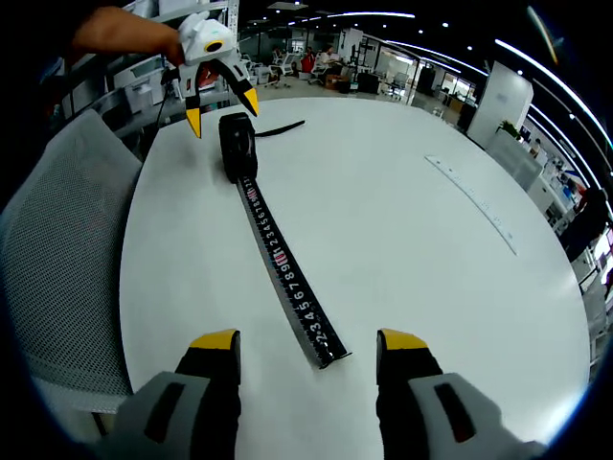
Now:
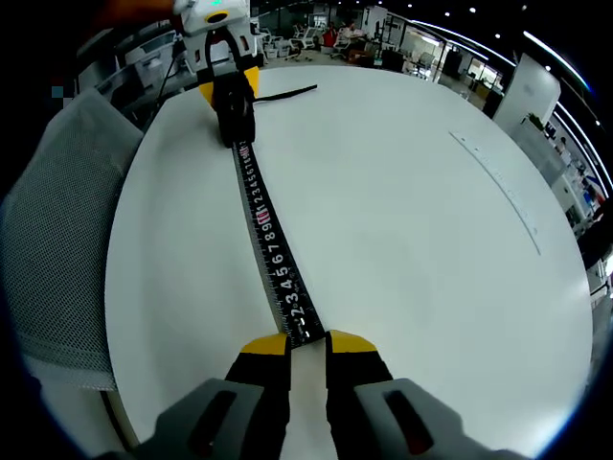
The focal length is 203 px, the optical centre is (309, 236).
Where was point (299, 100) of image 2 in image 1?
[289, 136]
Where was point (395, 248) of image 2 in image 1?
[385, 267]
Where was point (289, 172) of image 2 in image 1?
[291, 207]
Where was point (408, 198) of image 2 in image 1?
[393, 224]
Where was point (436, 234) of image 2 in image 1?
[418, 251]
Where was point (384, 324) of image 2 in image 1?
hidden
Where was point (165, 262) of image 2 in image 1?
[185, 289]
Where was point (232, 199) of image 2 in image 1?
[243, 232]
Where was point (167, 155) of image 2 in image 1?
[171, 188]
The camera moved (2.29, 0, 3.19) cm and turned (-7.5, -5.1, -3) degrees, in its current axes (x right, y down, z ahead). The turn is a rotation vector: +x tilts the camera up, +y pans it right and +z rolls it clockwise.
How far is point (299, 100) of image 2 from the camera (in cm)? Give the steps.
Same point in image 1: (289, 136)
Lens distortion: too large to triangulate
Depth by eye ≈ 30.2 cm
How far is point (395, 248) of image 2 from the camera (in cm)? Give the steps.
Same point in image 1: (385, 267)
Lens distortion: small
With the camera's turn undone = (385, 267) rotated by (7.5, 5.1, 3) degrees = (404, 245)
Parallax in x = 404 - 395 = 9 px, too small to triangulate
Depth by eye ≈ 16.3 cm
